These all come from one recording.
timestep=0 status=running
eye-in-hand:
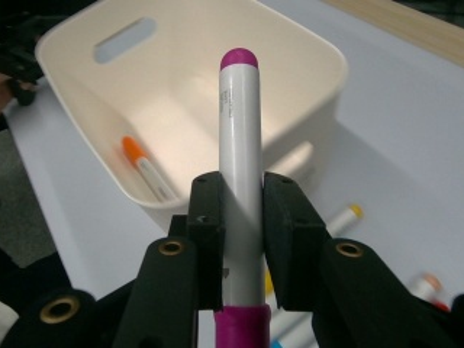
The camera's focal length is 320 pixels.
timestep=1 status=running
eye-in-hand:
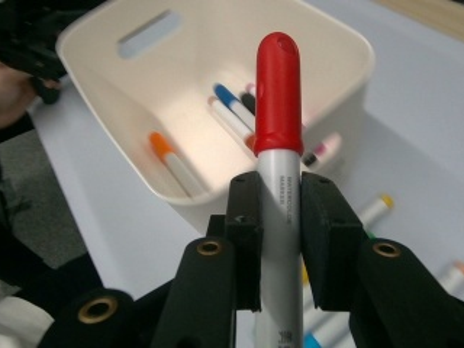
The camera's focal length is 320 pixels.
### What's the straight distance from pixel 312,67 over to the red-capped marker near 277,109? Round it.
It's about 21 centimetres.

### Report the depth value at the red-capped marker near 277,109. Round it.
The red-capped marker near 277,109 sits about 11 centimetres away.

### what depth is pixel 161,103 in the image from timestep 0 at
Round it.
The camera is 42 centimetres from pixel 161,103 in the image from timestep 0.

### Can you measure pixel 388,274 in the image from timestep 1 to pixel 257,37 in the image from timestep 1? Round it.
Roughly 34 centimetres in a straight line.

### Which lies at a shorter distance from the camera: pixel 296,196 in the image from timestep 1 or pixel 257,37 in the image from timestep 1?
Pixel 296,196 in the image from timestep 1 sits closer.

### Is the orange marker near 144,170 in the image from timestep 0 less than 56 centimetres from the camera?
Yes.

